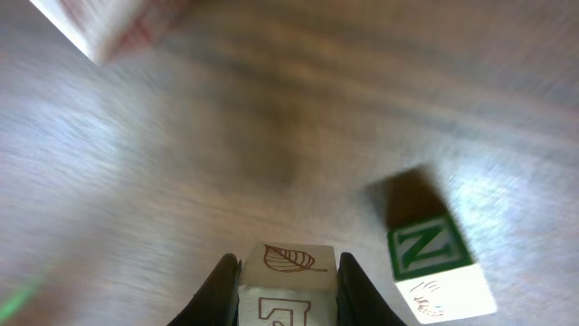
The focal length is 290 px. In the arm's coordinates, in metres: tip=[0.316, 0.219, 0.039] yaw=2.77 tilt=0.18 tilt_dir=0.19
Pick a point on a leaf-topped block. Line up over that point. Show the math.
Leaf-topped block: at (288, 280)
Going straight down, the gripper lands at: (286, 269)
Error right in the image ~ 0.002 m
Error up in the image ~ 0.011 m, after correcting for the viewing angle (in raw pixels, the point is below the landing spot)
Image right, in the arm's axes = (cos(yaw), sin(yaw)) = (cos(2.77), sin(2.77)) = (-0.932, 0.363)
Image up, in the arm's axes = (-sin(yaw), cos(yaw)) = (-0.363, -0.932)
Move = error right * image right + error up * image up = 0.002 * (-0.932, 0.363) + 0.011 * (-0.363, -0.932) = (-0.006, -0.010) m
Target = tip + move = (0.316, 0.219) + (-0.006, -0.010) = (0.310, 0.209) m
Length of the move = sqrt((-0.006)**2 + (-0.010)**2) = 0.012 m
Lined up already (within 0.02 m)? 0.012 < 0.02, so yes
